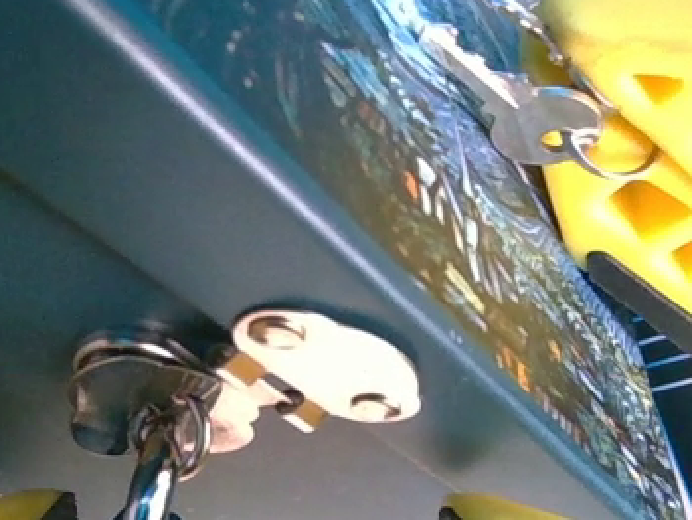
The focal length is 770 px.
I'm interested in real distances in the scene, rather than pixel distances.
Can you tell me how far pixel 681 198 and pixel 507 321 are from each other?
0.144 feet

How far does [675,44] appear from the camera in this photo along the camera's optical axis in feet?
0.33

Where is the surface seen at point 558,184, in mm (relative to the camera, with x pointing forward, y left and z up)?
(117, -31, 11)

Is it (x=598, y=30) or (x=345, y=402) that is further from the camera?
(x=598, y=30)

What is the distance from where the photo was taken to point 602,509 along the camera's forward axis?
98 millimetres

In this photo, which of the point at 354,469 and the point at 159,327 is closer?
the point at 159,327

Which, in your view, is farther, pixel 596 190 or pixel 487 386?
pixel 596 190

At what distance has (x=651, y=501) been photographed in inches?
4.40

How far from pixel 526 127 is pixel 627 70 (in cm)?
1.4

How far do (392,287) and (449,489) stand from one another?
48 mm

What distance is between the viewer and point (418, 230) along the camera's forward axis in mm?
71

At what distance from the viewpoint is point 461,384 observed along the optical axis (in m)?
0.07

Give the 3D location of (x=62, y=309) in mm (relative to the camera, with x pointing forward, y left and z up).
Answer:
(69, 26, -5)

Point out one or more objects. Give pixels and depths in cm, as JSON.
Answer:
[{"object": "thin grey metal key", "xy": [489, 84], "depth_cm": 10.2}, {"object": "silvery metal hasp", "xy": [331, 366], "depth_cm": 6.9}]

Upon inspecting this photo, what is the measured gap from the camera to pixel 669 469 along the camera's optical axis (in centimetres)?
13.1

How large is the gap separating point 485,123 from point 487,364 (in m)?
0.05

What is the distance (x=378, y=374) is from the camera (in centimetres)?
7.0

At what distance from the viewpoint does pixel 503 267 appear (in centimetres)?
9.0
